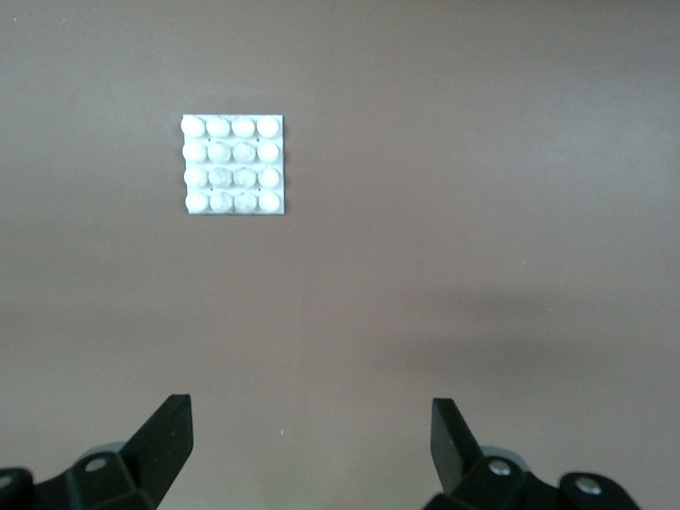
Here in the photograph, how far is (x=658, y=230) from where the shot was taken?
555 mm

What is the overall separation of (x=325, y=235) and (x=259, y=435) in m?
0.316

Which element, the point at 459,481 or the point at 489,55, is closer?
the point at 459,481

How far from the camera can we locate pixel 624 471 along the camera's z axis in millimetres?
618

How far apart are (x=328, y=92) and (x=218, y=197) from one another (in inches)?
7.77

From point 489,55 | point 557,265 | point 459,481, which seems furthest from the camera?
point 557,265

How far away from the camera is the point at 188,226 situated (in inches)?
21.93

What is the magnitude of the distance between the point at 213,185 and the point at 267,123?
4.26 inches

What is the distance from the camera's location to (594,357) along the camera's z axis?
587mm

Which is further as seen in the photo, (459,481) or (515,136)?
(515,136)

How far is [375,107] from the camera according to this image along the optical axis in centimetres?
52.9

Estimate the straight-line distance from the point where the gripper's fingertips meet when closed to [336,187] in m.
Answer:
0.413

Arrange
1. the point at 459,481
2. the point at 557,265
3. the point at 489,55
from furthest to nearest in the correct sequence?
the point at 557,265 > the point at 489,55 > the point at 459,481

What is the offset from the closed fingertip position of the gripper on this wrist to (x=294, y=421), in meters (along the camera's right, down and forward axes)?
(-0.060, 0.184, 0.442)

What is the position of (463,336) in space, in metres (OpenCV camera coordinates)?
(0.172, 0.113, 0.582)

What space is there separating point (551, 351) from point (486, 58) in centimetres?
41.0

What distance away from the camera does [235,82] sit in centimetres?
52.5

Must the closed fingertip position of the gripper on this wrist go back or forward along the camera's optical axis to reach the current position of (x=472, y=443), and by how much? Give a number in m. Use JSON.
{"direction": "back", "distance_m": 0.047}

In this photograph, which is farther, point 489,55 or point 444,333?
point 444,333

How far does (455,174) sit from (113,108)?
0.455 m

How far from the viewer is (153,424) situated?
0.448 ft

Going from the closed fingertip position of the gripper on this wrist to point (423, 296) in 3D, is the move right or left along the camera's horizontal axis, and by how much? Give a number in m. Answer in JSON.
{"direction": "right", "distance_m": 0.123}

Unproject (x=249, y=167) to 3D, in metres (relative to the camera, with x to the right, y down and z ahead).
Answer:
(-0.122, -0.116, 0.535)

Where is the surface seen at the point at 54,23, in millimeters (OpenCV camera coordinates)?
(-361, -292, 512)

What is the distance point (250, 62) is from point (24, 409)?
597 mm

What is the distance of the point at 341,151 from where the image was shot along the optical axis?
539 millimetres

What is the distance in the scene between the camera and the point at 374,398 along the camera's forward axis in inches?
23.61
